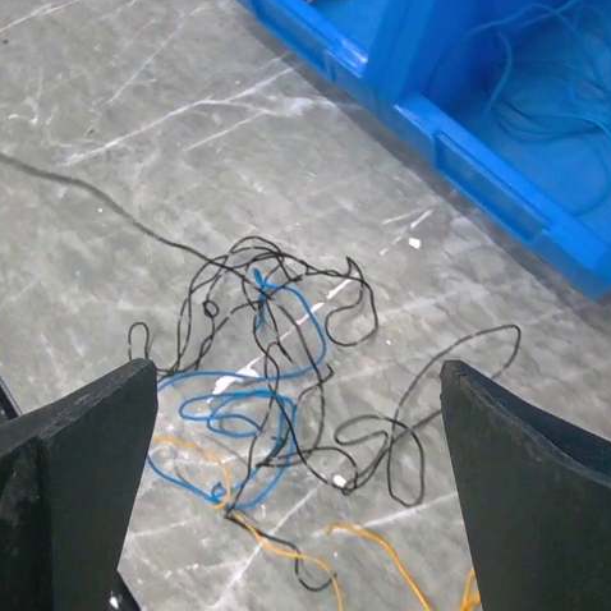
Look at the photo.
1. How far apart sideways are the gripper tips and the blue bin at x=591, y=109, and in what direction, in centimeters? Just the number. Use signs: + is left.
-16.5
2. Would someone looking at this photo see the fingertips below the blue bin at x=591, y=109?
yes
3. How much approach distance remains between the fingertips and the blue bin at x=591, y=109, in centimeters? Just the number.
21.2
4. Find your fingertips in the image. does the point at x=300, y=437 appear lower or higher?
lower
